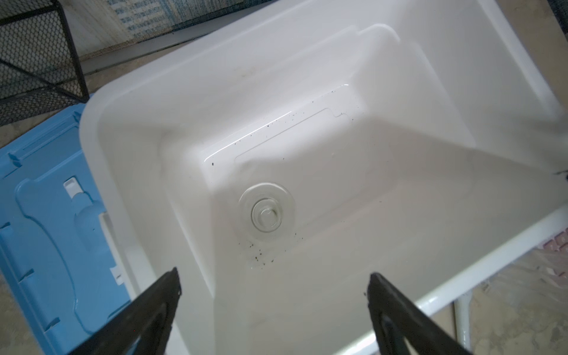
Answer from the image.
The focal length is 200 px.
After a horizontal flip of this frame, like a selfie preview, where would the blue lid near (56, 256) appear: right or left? right
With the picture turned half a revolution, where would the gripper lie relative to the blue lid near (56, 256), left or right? left
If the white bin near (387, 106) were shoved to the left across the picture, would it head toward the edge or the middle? the middle
